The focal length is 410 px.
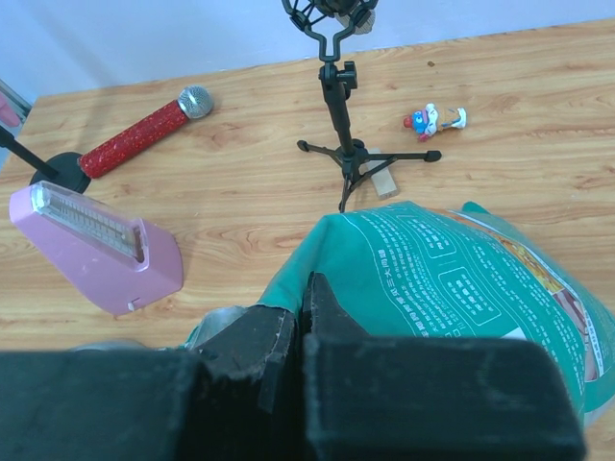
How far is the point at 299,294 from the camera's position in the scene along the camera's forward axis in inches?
4.78

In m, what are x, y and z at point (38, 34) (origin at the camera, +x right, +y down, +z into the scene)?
(-0.454, -0.333, 0.705)

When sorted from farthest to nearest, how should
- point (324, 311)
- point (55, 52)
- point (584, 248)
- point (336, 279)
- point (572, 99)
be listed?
point (55, 52)
point (572, 99)
point (584, 248)
point (336, 279)
point (324, 311)

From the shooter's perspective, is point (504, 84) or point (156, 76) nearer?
point (504, 84)

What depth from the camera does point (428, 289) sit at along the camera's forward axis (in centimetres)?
16.6

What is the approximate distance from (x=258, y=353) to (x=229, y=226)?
50.9cm

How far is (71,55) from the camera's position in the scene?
0.740 meters

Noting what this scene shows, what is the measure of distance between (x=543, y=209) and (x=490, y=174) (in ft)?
0.249

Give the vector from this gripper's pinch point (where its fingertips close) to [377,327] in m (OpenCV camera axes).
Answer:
(0.027, 0.020, 0.007)

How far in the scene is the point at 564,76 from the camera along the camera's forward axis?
55.0cm

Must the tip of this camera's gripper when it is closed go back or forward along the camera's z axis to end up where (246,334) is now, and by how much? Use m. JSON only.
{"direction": "back", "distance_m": 0.060}

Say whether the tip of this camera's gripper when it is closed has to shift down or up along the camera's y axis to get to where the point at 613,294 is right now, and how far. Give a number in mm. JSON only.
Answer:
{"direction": "down", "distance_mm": 49}

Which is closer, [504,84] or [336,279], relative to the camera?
[336,279]

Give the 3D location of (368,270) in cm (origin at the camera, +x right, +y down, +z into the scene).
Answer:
(2.4, 1.6, 16.3)

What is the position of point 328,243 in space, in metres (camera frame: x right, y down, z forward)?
(0.008, 0.005, 0.162)

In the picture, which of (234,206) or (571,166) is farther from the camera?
(234,206)

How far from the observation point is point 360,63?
2.161 feet

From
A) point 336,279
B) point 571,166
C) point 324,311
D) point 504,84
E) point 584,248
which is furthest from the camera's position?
point 504,84

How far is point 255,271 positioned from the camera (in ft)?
1.743

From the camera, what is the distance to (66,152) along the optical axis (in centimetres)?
71.7

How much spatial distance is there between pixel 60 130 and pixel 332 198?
1.822 feet

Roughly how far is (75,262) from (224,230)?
185mm

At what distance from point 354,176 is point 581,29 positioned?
413 millimetres

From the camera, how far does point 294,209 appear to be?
0.561 metres

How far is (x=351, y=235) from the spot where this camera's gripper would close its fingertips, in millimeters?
30

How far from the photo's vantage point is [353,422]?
0.031 metres

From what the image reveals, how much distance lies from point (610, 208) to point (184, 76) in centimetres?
69.2
